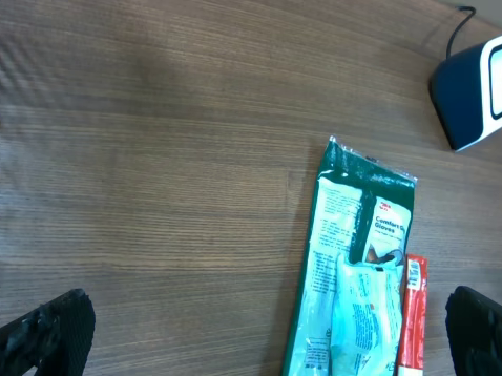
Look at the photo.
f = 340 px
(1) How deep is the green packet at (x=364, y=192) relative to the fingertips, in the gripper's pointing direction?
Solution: About 26.1 centimetres.
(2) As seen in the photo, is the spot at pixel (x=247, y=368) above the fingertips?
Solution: No.
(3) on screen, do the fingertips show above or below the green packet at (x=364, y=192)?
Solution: In the picture, the fingertips are below the green packet at (x=364, y=192).
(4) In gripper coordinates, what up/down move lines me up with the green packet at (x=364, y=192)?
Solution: Go 9.6 centimetres down.
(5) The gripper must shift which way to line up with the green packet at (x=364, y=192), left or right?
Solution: For the green packet at (x=364, y=192), it's right.
